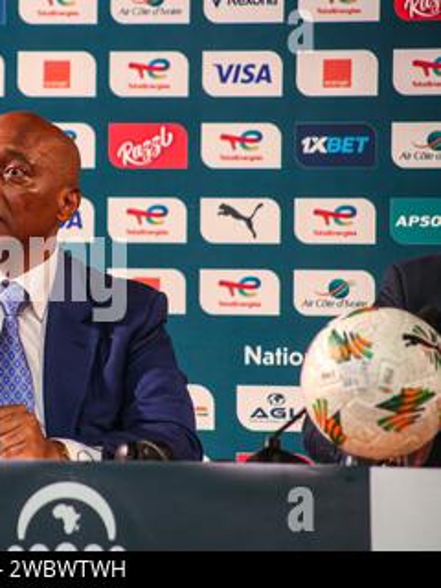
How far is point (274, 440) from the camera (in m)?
7.10
